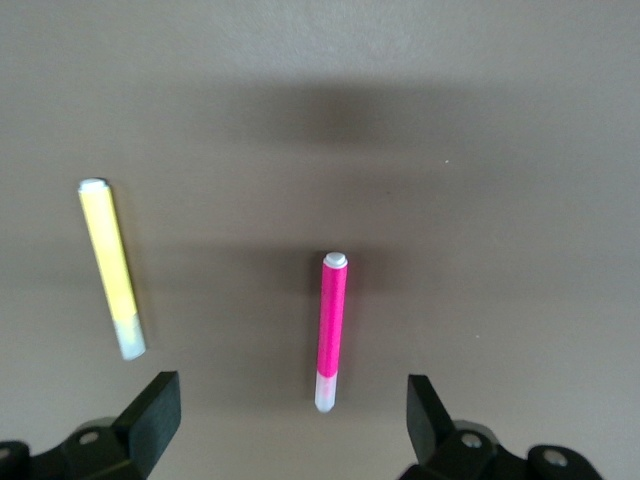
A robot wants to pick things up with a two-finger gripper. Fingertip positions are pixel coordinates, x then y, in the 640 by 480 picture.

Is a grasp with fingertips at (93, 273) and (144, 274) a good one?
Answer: Yes

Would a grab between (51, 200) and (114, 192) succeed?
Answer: No

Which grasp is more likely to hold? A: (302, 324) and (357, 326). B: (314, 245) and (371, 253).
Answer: A

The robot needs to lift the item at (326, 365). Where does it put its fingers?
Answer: [[303, 334], [355, 337]]

